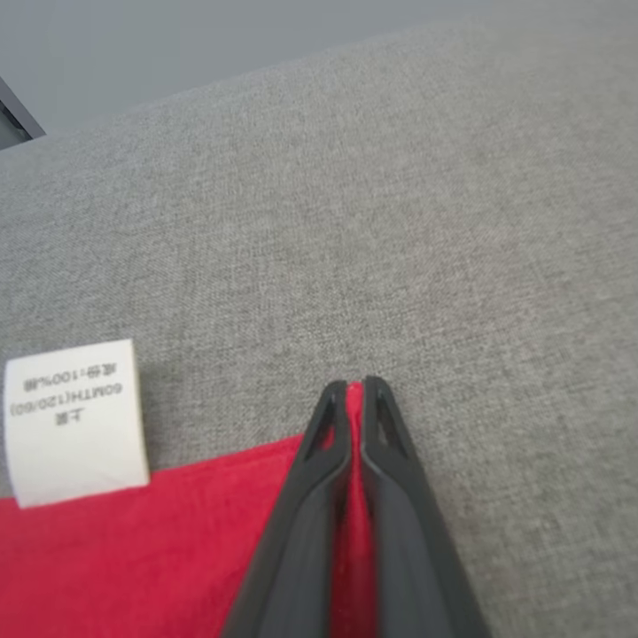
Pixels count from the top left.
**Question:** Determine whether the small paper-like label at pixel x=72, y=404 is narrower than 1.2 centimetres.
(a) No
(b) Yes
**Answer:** (a)

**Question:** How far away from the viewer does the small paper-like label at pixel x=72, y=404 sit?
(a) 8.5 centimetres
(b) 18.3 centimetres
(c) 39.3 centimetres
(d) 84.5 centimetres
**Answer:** (a)

